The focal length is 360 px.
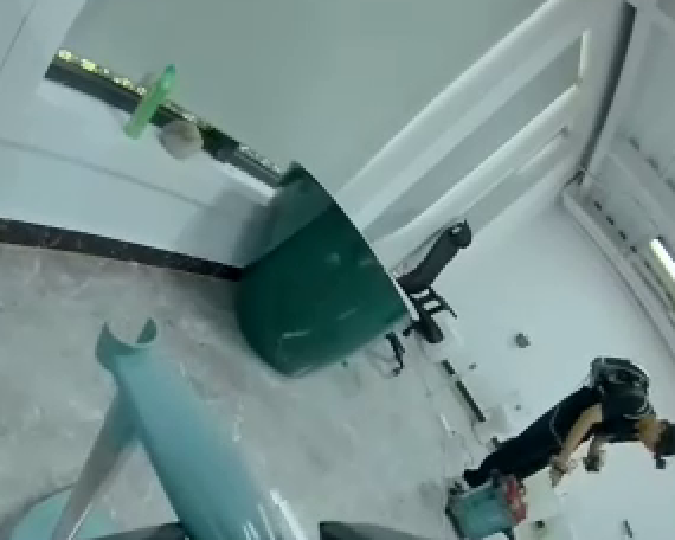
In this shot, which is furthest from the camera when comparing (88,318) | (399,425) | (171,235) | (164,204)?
(399,425)

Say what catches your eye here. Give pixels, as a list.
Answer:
- person (569, 425)

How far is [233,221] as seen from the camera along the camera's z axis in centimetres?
146.7

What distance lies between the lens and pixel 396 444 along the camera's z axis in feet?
6.354

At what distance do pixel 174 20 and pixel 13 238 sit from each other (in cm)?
80.3

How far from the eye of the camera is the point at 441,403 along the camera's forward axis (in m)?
3.294

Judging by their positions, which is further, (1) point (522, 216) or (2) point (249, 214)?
(1) point (522, 216)

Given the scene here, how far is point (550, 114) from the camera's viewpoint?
8.689 ft

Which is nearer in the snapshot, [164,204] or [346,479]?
[164,204]

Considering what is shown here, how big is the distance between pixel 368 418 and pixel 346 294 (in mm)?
999

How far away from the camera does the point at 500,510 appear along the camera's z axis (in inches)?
64.81

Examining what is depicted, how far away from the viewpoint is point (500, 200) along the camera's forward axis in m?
3.437

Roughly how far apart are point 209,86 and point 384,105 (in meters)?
0.896

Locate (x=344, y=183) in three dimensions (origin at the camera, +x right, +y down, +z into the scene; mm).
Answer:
(46, -483, 2041)

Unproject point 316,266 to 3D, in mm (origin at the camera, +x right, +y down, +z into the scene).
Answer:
(-70, -13, 1209)

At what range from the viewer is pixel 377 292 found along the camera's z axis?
1.163m

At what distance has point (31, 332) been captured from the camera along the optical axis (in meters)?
0.704

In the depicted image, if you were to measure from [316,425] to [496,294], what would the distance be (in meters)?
3.739
